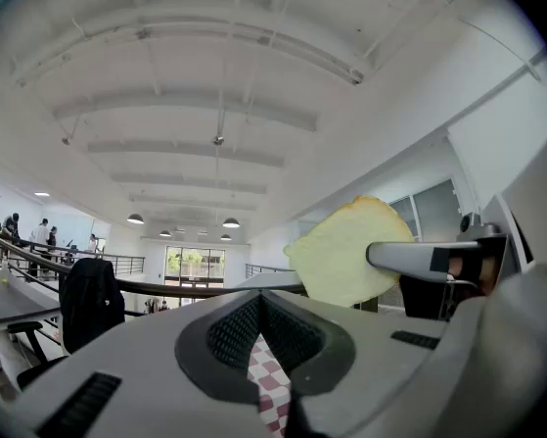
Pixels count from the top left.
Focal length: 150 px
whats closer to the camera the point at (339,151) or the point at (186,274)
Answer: point at (339,151)
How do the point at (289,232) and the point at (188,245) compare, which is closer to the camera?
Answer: point at (289,232)
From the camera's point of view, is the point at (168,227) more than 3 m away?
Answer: Yes
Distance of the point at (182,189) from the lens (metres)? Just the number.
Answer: 4.19
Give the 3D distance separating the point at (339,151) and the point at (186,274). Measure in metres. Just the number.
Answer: 7.42
